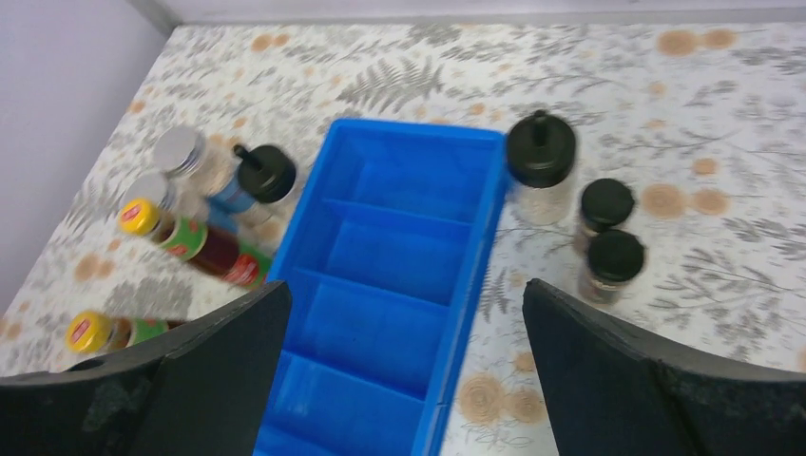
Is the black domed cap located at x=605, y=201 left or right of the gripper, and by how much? 15.6 cm to the right to line up with the black domed cap located at x=605, y=201.
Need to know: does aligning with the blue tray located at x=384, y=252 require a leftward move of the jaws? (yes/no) Yes.
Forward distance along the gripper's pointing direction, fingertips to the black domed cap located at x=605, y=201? The black domed cap located at x=605, y=201 is 14.2 cm ahead.
